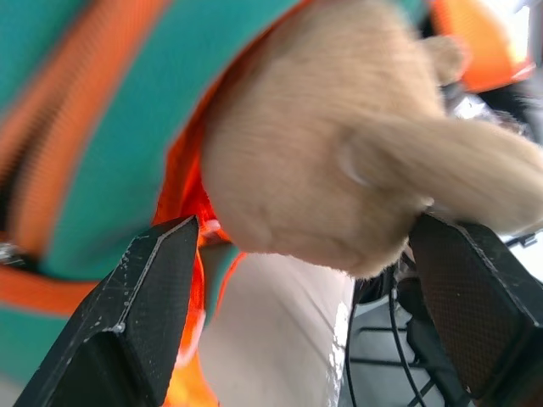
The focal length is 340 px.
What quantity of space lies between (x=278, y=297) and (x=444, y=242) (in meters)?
0.326

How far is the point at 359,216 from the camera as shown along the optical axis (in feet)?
0.292

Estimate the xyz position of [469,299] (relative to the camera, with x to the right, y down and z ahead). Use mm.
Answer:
(41, 20, 69)

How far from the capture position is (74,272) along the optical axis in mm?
86

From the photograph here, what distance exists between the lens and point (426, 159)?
0.071 m

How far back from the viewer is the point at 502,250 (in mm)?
68

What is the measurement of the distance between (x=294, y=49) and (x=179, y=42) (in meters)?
0.034

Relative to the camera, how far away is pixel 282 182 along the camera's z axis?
0.291 ft

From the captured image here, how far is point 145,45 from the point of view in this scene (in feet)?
0.209

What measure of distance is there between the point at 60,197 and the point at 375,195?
0.246 ft

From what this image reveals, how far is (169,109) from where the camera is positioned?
72mm

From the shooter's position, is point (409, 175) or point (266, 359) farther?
point (266, 359)

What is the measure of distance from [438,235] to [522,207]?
0.058 feet

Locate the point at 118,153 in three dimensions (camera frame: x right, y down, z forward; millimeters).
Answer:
(-33, -11, 72)

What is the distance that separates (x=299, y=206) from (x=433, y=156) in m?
0.034

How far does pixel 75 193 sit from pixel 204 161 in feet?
0.122

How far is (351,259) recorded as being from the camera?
0.322 feet

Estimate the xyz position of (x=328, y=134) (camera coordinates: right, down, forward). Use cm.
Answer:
(1.5, -1.8, 8.5)

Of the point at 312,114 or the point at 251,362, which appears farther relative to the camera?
the point at 251,362

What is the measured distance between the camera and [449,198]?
2.91 inches

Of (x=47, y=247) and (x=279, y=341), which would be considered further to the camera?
(x=279, y=341)
